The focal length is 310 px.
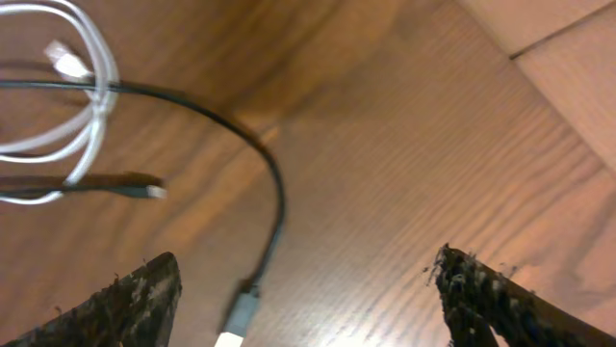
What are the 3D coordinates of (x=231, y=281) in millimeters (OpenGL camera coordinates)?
(-49, -73, -208)

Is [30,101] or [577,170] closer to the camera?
[30,101]

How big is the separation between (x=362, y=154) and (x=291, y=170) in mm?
50

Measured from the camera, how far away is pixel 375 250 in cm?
21.4

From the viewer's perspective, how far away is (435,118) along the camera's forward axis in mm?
221

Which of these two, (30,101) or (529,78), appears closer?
(30,101)

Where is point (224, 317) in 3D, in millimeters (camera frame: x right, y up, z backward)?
(-53, -96, -206)

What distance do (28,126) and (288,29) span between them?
18.5 centimetres

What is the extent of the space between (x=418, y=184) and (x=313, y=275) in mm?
96

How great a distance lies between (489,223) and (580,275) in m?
0.077

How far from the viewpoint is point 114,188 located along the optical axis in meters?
0.204

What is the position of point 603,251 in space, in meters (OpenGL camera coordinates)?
(0.216, -0.057, -0.224)

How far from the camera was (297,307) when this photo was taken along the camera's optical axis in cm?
20.9

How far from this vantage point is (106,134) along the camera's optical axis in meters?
0.207

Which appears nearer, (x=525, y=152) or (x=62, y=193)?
(x=62, y=193)

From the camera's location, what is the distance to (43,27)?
0.682 ft

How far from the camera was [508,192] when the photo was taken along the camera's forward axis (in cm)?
22.2

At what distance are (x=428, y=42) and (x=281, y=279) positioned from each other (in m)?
0.195

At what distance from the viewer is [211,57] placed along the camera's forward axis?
0.213m

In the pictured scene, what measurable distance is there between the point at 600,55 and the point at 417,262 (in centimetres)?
16.6

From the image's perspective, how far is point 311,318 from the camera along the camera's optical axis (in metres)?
0.210
